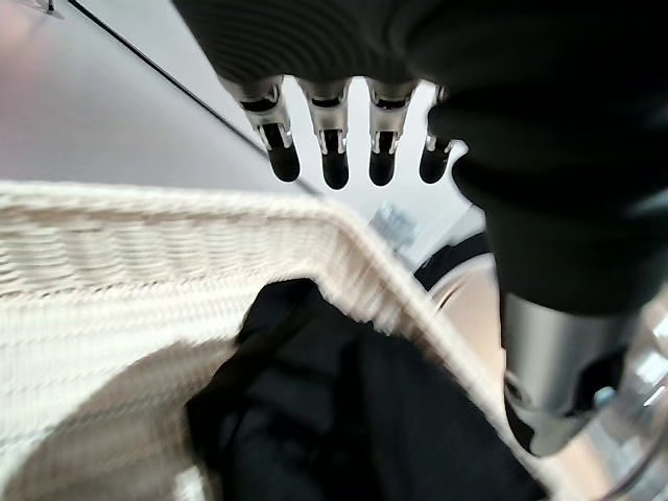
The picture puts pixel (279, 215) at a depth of 29.7 centimeters.
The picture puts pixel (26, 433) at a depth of 18.0 centimeters.
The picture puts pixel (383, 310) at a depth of 31.4 centimeters.
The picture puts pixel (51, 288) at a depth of 23.4 centimeters.
